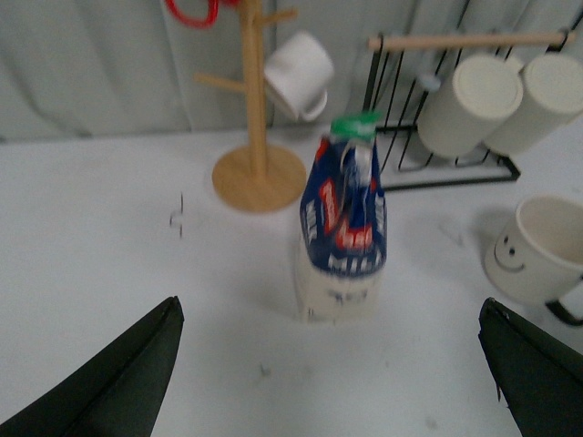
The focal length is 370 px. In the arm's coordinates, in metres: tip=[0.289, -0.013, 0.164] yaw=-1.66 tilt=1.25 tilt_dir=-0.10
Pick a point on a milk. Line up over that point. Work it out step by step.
Milk: at (343, 232)
Spot straight below the gripper: below the picture
Error right in the picture ≈ 0.029 m
Error up in the picture ≈ 0.102 m
Picture right, in the arm's axes = (cos(yaw), sin(yaw)) = (cos(-1.66), sin(-1.66)) = (-0.089, -0.996)
Picture up, in the arm's axes = (-sin(yaw), cos(yaw)) = (0.996, -0.089)
Move = error right × picture right + error up × picture up = 0.029 × (-0.089, -0.996) + 0.102 × (0.996, -0.089) = (0.099, -0.038) m
Target = tip + move = (0.289, -0.013) + (0.099, -0.038) = (0.388, -0.051) m
Distance to move = √(0.099² + (-0.038)²) = 0.106 m
Already lined up (within 0.02 m)? 0.106 ≥ 0.02, so no
